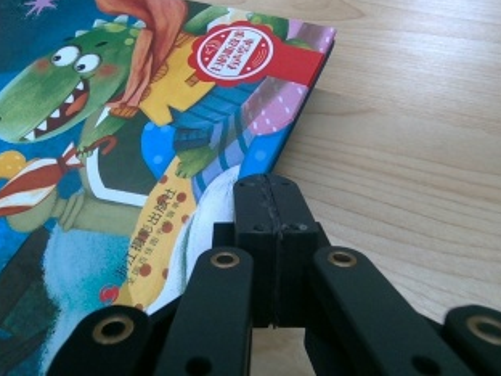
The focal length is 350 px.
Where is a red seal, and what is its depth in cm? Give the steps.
Location: (240, 53)
Opposite edges: (191, 54), (316, 52)
Span in pixels = √((316 − 191)² + (54 − 52)²) = 125 px
Physical span ≈ 4.9 cm
Depth = focal length × physical span ÷ span in pixels = 350 × 4.9 ÷ 125 = 13.7 cm
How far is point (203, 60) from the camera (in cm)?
13.8
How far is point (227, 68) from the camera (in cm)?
13.2
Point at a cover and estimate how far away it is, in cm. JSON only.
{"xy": [93, 105], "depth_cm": 12.9}
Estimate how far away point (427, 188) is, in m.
0.13
